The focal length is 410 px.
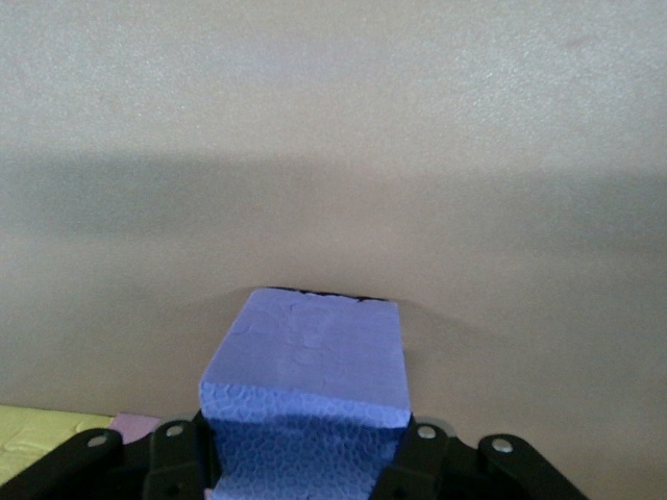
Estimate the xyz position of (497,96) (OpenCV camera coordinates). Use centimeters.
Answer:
(5.7, -5.7, 14.3)

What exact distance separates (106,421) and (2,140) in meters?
0.13

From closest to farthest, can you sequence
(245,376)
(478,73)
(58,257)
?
(245,376) < (478,73) < (58,257)

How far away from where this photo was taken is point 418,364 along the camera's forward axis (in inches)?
6.90

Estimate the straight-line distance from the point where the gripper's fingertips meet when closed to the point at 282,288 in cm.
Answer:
5.0

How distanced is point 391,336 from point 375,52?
10.0cm

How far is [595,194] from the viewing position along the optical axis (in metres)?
0.15

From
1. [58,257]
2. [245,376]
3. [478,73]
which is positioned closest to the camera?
[245,376]

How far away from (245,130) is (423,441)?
0.396ft

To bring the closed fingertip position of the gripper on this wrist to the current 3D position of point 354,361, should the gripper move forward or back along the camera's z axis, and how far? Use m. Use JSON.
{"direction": "back", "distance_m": 0.036}

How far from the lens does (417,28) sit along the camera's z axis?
138mm

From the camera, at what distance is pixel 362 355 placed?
5.18 inches

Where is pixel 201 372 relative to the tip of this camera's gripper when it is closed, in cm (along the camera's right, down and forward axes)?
(-5.1, -0.9, 1.7)

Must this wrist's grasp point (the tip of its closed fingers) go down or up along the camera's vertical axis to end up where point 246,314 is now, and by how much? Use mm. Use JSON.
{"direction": "up", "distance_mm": 41}

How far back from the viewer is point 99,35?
14.4 centimetres

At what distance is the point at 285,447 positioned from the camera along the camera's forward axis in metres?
0.12

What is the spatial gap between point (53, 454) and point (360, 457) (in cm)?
8.1

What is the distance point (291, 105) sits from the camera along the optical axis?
147 millimetres

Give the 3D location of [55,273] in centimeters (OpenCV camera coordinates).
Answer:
(-12.0, 0.8, 17.1)

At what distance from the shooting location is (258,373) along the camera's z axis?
4.68 inches

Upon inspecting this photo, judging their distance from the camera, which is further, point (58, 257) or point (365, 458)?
point (58, 257)

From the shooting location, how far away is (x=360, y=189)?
0.15 metres

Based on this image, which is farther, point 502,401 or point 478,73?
point 502,401

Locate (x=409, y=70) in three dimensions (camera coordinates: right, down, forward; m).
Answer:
(0.026, -0.065, 0.142)

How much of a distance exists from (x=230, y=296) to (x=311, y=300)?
0.04 metres

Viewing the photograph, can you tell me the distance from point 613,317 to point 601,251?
0.03 m

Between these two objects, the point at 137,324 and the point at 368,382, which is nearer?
the point at 368,382
